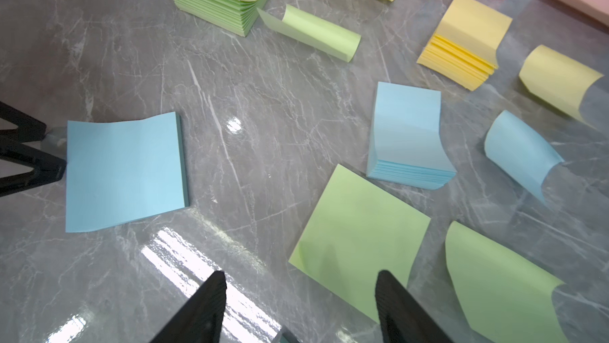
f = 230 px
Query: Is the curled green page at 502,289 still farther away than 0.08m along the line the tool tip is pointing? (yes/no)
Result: No
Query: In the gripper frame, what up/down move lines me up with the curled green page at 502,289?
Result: Move the gripper 0.063m down.
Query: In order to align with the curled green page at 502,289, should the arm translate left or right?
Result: Should be right.
